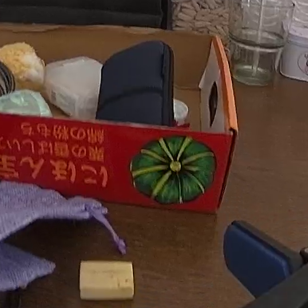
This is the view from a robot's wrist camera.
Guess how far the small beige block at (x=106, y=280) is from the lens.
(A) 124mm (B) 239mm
(B) 239mm
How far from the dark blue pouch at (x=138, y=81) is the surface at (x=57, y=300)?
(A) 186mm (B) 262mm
(A) 186mm
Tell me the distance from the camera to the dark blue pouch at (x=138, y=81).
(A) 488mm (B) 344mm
(B) 344mm
